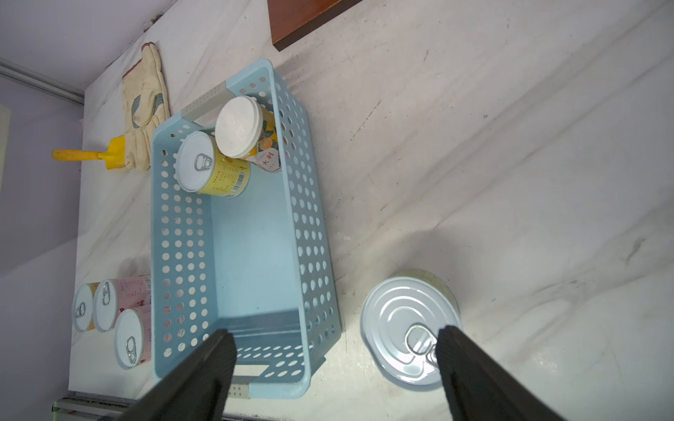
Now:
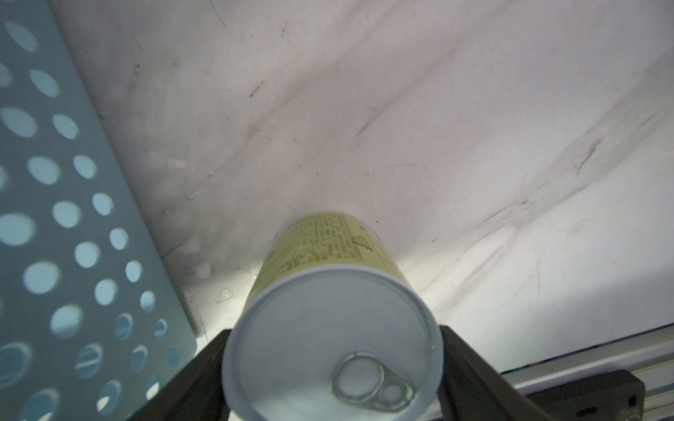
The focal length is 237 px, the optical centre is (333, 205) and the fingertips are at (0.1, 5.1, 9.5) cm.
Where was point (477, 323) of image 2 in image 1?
[551, 387]
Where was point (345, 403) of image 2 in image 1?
[411, 354]
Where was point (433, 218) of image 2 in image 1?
[490, 283]
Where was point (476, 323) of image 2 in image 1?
[550, 386]
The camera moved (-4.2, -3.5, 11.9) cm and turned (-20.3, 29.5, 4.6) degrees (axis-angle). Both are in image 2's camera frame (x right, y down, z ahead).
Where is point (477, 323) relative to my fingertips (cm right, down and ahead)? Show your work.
Same point in image 1: (551, 387)
Lens distortion: small
Without the rotation = (551, 387) rotated by (20.3, -29.5, -4.6) degrees = (379, 245)
Parallax in x = 379 − 477 = -98 px
Pixels from centre = 379 − 333 = 46 px
Depth = (focal length × move right − pixels from centre × move ahead) ÷ parallax = (237 × (-4.2) − 46 × 11.9) ÷ (-98) = (-995.4 − 547.4) ÷ (-98) = -1542.8 ÷ (-98) = 15.7 cm
Right of the camera ≈ 9.6 cm
Down from the camera ≈ 7.3 cm
From the fingertips = (right, down, depth) − fingertips = (9.6, 7.3, 15.7) − (0.1, 5.1, 9.5) = (9.5, 2.2, 6.2) cm
Between the fingers? no
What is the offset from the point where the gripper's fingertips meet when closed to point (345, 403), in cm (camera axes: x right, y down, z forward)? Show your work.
Same point in image 1: (411, 354)
Lens distortion: small
Without the rotation = (411, 354) rotated by (20.3, -29.5, -4.6) degrees = (290, 250)
Parallax in y = 250 − 403 = -153 px
Pixels from centre = 250 − 205 = 45 px
Depth = (focal length × move down − pixels from centre × move ahead) ÷ parallax = (237 × (-3.5) − 45 × 11.9) ÷ (-153) = (-829.5 − 535.5) ÷ (-153) = -1365 ÷ (-153) = 8.9 cm
Right of the camera ≈ 0.5 cm
Down from the camera ≈ 7.0 cm
From the fingertips = (right, down, depth) − fingertips = (0.5, 7.0, 8.9) − (0.1, 5.1, 9.5) = (0.4, 1.9, -0.6) cm
Between the fingers? maybe
